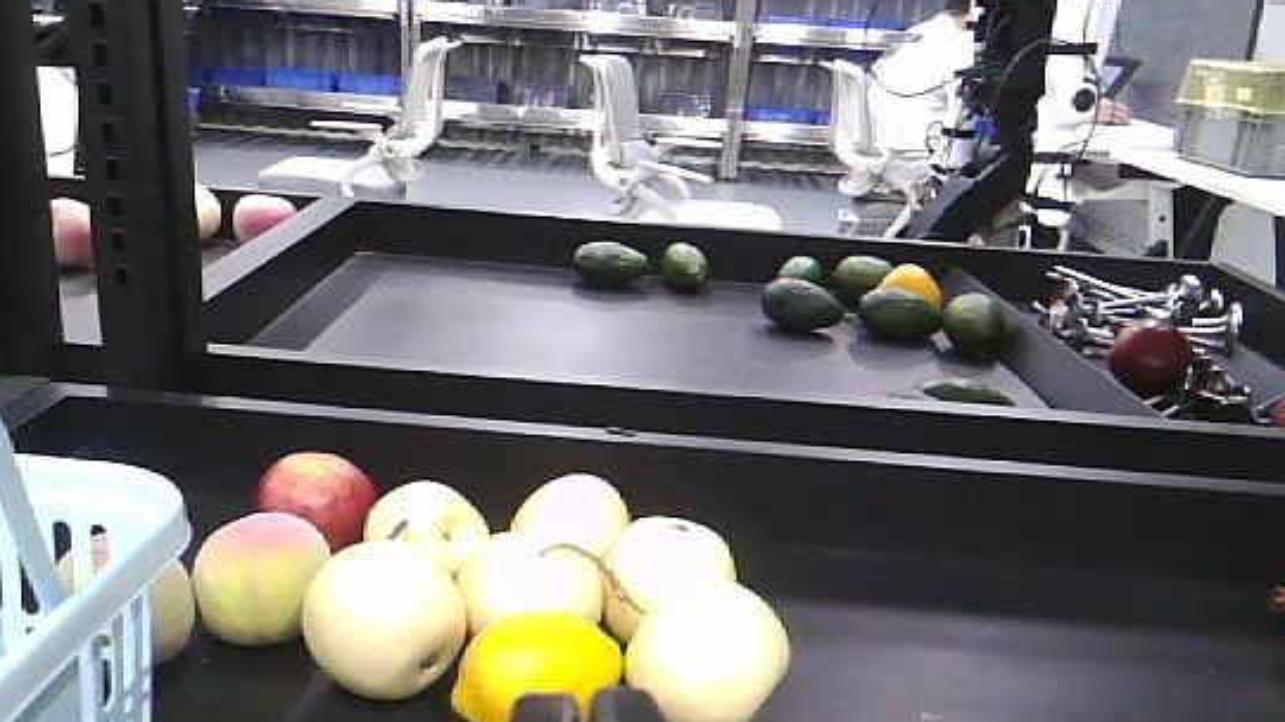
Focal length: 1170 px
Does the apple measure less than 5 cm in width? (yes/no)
No.
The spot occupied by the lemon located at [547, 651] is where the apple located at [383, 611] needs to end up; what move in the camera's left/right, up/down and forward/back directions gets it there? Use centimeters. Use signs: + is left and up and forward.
(-8.4, -1.9, -1.6)
